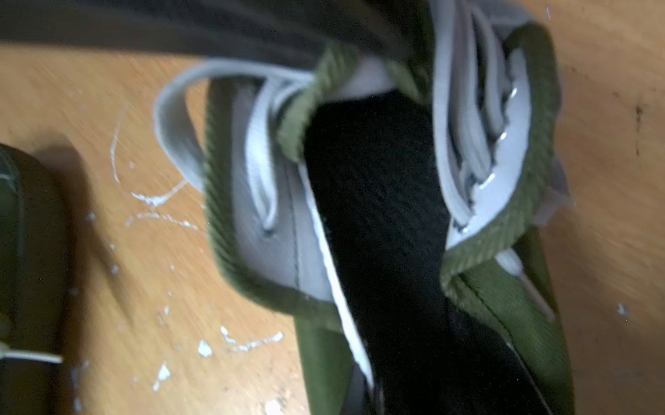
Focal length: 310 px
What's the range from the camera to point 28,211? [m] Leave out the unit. 0.208
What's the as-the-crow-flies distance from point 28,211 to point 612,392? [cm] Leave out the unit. 31.8
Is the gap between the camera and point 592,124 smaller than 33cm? yes
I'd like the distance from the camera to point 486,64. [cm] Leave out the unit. 7.0
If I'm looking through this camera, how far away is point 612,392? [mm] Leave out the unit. 119
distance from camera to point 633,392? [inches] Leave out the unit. 4.6
